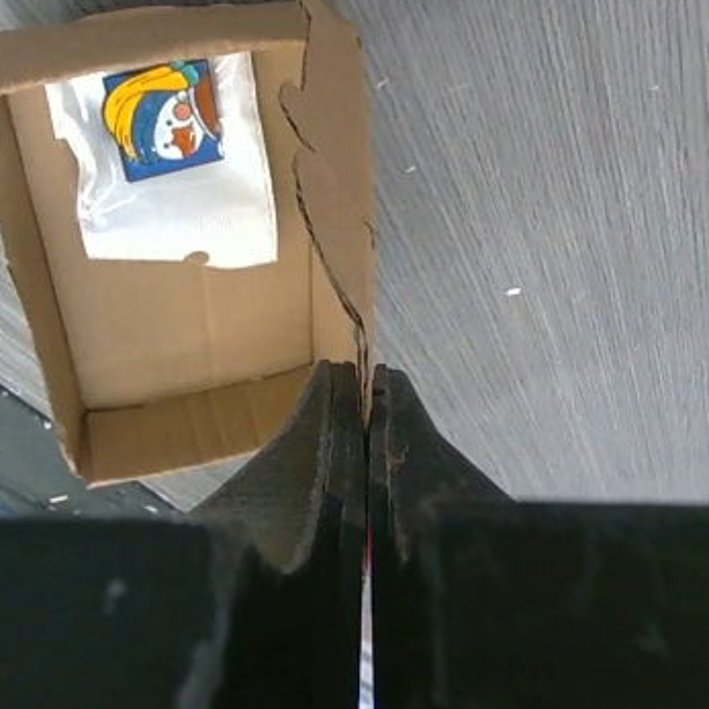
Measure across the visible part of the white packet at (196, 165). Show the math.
Real size ≈ 4.8 cm
Edges: (78, 182), (266, 156)
Apparent size = √((266 − 78)² + (182 − 156)²) = 190 px
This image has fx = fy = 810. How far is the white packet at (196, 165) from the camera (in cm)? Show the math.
Distance = focal length × real size / apparent size = 810 × 4.8 / 190 = 20.5 cm
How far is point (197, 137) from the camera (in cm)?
20.2
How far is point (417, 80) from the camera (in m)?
0.226
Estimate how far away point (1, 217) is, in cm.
19.6
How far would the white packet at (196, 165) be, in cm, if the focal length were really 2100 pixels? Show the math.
Distance = focal length × real size / apparent size = 2100 × 4.8 / 190 = 53.1 cm
